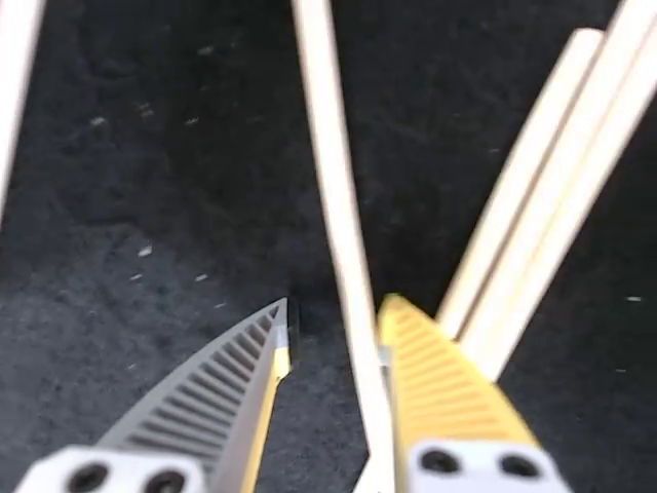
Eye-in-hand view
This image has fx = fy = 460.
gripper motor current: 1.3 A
Camera-to-point at 598,202 range in mm?
98 mm.
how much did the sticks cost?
can't tell from the photo
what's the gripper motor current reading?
1.3 A
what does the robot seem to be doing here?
It looks like the gripper is lining up to pick up a thin stick.
Can you tell how far the single chopstick @ 329,155 is from the camera in mm?
97 mm.
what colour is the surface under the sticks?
black or very dark grey
